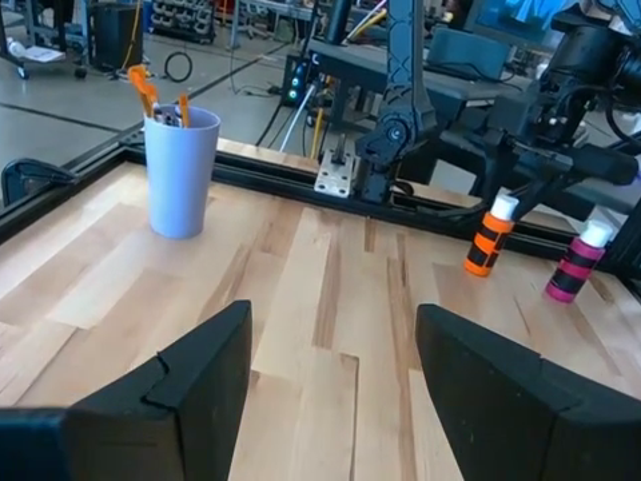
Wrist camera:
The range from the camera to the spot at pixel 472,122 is 52.4 cm.
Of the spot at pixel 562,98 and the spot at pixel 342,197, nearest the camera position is the spot at pixel 562,98.
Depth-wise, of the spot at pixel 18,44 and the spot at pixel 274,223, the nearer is the spot at pixel 274,223.
